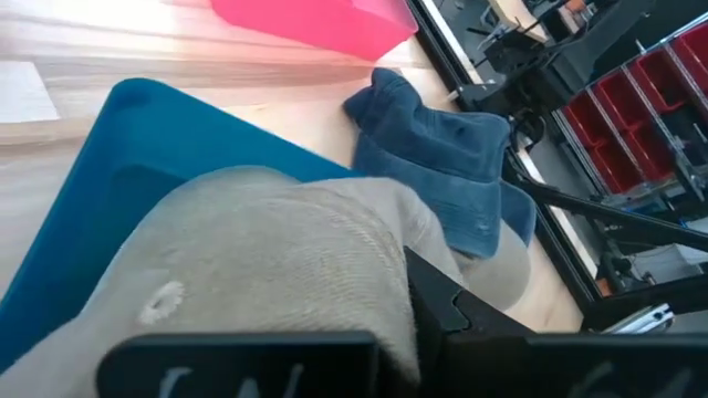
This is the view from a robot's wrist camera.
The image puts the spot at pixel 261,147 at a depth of 229 mm.
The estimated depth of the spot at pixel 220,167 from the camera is 237 mm.
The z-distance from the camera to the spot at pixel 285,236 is 71 mm.
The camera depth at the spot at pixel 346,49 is 448 mm.
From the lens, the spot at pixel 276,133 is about 322 mm away.
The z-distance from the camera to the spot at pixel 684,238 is 477 mm.
